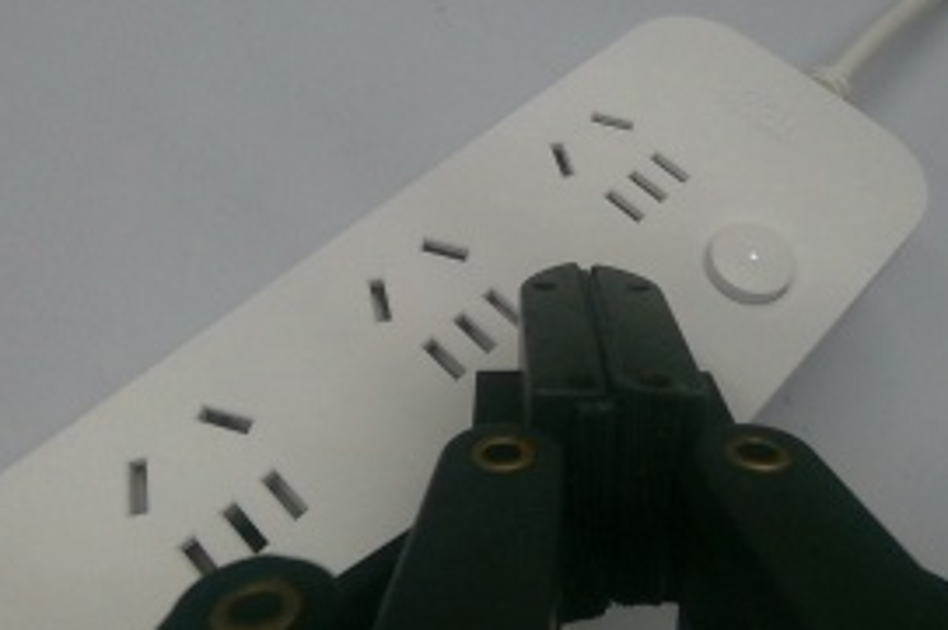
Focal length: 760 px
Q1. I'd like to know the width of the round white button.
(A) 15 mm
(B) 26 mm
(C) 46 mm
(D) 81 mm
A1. A

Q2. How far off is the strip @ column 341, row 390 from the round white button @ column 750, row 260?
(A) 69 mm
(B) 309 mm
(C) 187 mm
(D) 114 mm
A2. A

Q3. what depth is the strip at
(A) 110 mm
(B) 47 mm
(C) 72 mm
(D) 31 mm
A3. A

